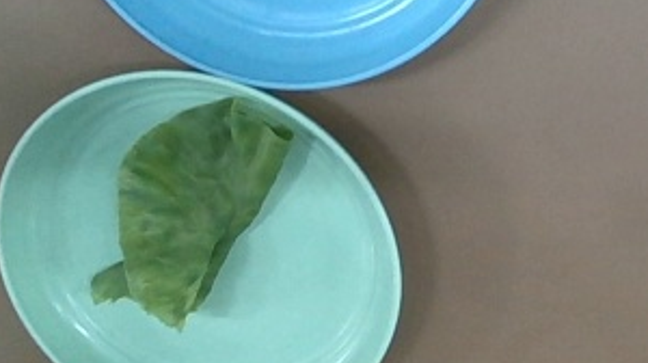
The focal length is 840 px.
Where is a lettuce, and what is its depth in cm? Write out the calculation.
Pixel: (189, 202)
Edge pixels: (124, 298), (244, 98)
Size in pixels = sqrt((244 - 124)^2 + (298 - 98)^2) = 233 px
Physical size: about 11.3 cm
Depth = focal length * physical size / size in pixels = 840 * 11.3 / 233 = 40.7 cm
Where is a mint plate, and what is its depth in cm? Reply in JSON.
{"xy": [316, 318], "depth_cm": 41.3}
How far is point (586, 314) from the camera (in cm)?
40.8
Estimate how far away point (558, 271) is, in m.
0.402
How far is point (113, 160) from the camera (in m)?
0.399
